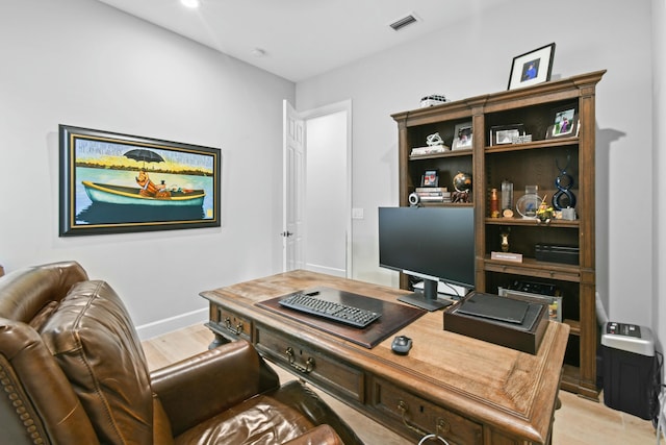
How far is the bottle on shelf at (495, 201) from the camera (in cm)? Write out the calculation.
Endpoints: (494, 188), (494, 218)
Actual size ≈ 23.2 cm
Size in the image = 218 − 188 = 30 px
Focal length ≈ 330 px
Distance from the camera = focal length × actual size ÷ size in the image = 330 × 23.2 ÷ 30 = 255.2 cm
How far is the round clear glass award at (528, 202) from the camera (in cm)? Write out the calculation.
Endpoints: (528, 185), (528, 218)
Actual size ≈ 25.2 cm
Size in the image = 218 − 185 = 33 px
Distance from the camera = focal length × actual size ÷ size in the image = 330 × 25.2 ÷ 33 = 252.0 cm
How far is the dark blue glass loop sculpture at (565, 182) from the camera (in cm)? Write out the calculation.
Endpoints: (568, 154), (572, 208)
Actual size ≈ 37.8 cm
Size in the image = √((572 − 568)² + (208 − 154)²) = 54 px
Distance from the camera = focal length × actual size ÷ size in the image = 330 × 37.8 ÷ 54 = 231.0 cm
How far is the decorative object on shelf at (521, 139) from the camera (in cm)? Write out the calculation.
Endpoints: (511, 139), (532, 138)
Actual size ≈ 14.5 cm
Size in the image = √((532 − 511)² + (139 − 138)²) = 21 px
Distance from the camera = focal length × actual size ÷ size in the image = 330 × 14.5 ÷ 21 = 227.9 cm
